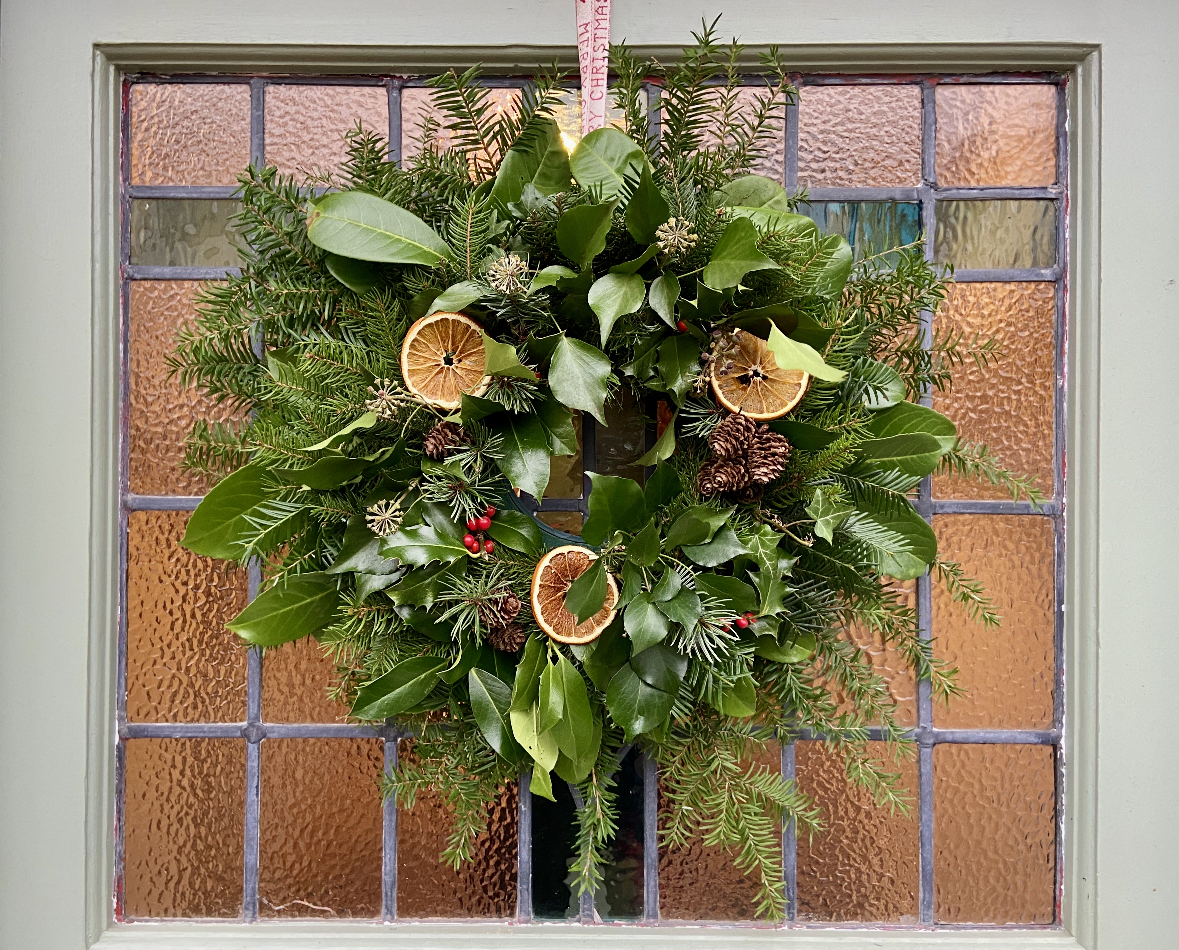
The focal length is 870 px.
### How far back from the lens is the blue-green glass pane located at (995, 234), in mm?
About 607mm

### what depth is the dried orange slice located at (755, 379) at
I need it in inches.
About 20.1in

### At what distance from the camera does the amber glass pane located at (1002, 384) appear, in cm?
About 61.1cm

